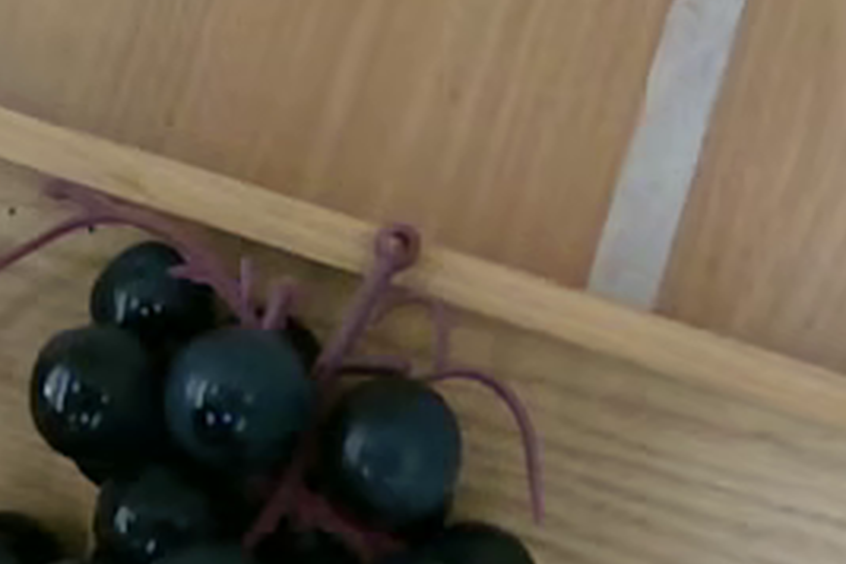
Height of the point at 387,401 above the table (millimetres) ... 44
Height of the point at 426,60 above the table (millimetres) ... 0
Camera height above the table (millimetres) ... 222
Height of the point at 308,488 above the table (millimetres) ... 39
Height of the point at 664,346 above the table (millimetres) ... 24
